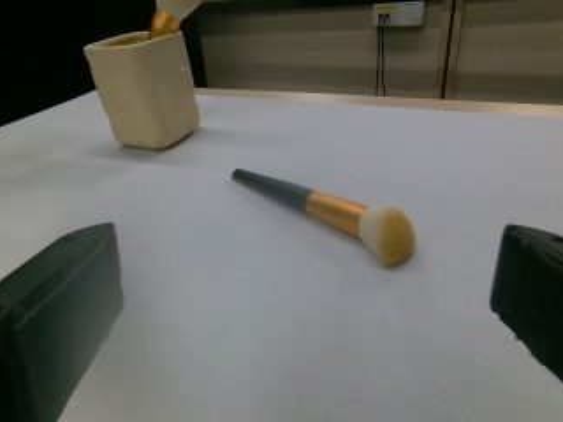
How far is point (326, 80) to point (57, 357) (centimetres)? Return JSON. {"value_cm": 162.3}
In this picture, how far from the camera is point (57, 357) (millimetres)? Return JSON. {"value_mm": 64}
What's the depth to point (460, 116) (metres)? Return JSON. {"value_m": 0.402}
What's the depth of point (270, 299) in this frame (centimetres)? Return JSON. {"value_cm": 21.3}
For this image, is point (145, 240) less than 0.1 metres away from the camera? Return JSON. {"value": false}
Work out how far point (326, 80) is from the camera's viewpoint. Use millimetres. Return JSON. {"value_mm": 1570}
